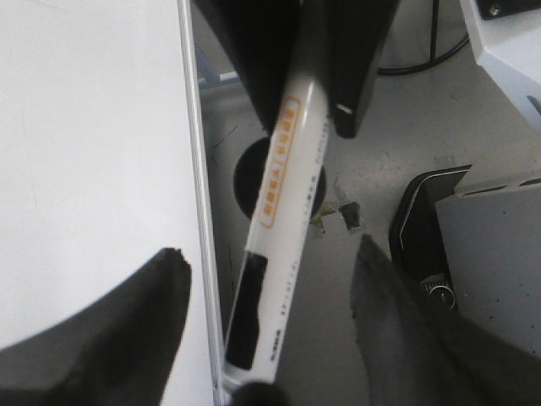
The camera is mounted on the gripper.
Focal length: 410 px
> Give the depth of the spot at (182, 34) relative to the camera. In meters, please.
0.479 m
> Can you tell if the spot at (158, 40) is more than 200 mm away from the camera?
yes
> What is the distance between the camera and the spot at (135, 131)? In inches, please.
15.7 in
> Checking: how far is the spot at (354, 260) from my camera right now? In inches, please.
40.2 in
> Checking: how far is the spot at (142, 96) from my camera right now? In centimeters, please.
41.5 cm
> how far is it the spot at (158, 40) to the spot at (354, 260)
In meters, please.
0.744 m
